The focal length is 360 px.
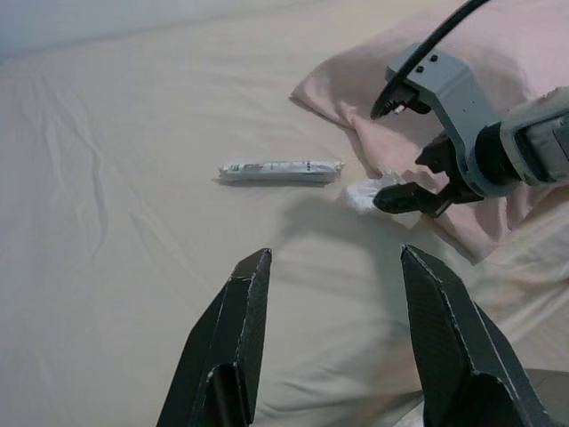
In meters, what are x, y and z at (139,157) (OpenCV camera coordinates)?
(-0.197, -0.073, 0.481)

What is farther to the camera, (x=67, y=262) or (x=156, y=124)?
(x=156, y=124)

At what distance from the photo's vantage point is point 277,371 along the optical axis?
0.864 ft

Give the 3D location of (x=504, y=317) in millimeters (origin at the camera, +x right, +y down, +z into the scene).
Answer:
(218, 106, 370)

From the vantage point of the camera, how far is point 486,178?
283 millimetres

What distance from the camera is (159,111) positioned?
0.580m

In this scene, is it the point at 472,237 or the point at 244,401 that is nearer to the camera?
the point at 244,401

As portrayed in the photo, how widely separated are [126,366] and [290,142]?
0.335m

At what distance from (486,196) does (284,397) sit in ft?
0.715

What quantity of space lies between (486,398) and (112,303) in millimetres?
300

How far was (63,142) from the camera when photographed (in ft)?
1.672

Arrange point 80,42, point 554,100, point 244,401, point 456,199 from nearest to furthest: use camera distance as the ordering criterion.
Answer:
point 244,401
point 554,100
point 456,199
point 80,42

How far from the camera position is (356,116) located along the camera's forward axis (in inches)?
20.63

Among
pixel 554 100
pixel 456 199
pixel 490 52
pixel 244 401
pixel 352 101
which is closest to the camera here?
pixel 244 401

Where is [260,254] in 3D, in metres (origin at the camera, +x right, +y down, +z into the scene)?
(-0.008, 0.012, 0.104)

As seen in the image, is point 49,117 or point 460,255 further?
point 49,117

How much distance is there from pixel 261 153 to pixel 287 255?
0.608ft

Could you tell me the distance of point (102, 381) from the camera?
255 millimetres

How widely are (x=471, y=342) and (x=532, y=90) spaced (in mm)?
372

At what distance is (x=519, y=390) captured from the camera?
63 millimetres

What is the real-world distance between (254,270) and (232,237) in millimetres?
271

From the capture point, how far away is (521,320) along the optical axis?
1.302 feet

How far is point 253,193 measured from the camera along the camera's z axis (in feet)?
1.364
